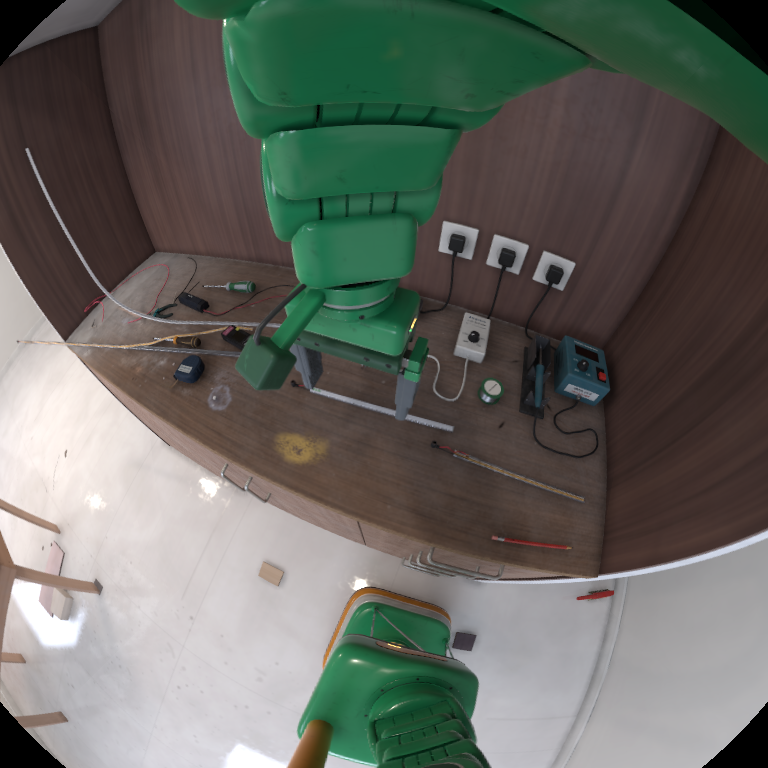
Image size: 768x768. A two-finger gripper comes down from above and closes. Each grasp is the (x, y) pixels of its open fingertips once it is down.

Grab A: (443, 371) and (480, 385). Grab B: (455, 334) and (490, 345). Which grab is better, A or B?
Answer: B

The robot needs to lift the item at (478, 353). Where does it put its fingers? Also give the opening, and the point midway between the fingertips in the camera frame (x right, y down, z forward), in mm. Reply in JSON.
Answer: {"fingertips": [[453, 339], [489, 350]], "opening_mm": 90, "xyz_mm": [205, -92, 683]}

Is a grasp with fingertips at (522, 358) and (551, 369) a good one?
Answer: Yes

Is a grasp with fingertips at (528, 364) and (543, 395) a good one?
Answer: No

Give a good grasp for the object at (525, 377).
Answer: [[519, 373], [552, 386]]

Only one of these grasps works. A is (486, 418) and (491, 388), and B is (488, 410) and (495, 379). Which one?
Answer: B

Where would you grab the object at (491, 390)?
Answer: [[475, 385], [503, 401]]

